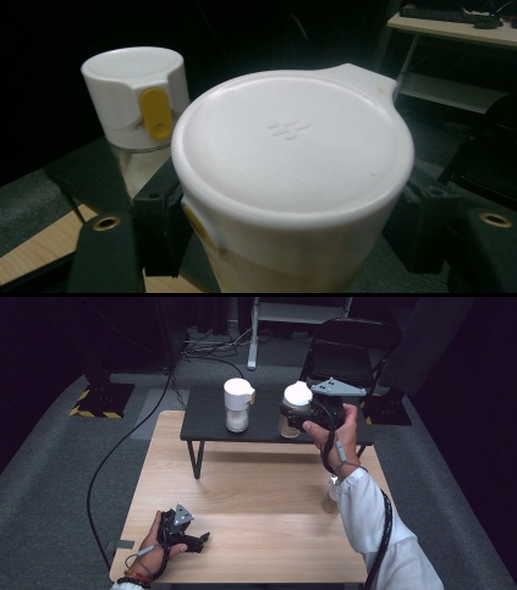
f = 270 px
Measured from the camera, the closer of pixel x=458, y=37 and pixel x=378, y=159 is pixel x=378, y=159.
The camera depth at pixel x=444, y=108 is 1851 millimeters.
From where the picture was taken, the held jar at x=293, y=159 is about 66 millimeters away.
The depth of pixel x=153, y=270 is 72 millimeters.
From the lens, pixel x=363, y=155 is about 66 millimeters away.
